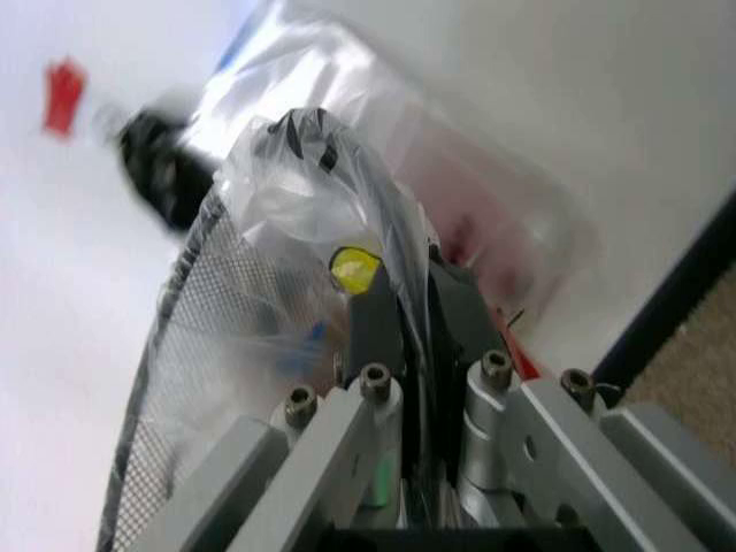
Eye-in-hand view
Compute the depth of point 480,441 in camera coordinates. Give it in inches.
Roughly 4 in
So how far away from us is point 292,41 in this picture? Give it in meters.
Roughly 0.28 m
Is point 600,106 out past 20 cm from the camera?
Yep
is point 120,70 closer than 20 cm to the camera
Nope
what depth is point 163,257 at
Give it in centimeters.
Roughly 41 cm
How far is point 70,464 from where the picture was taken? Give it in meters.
Roughly 0.54 m
